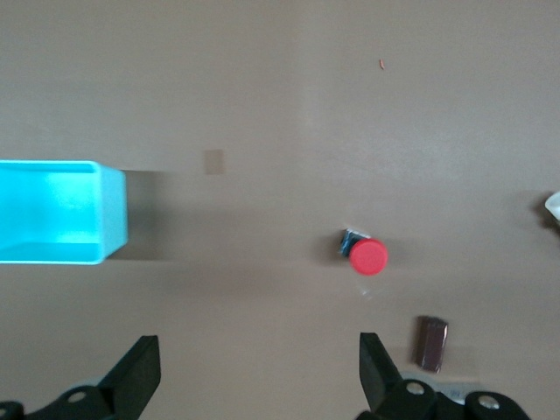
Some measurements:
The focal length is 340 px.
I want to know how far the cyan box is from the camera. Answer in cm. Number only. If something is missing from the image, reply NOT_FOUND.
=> 42.0
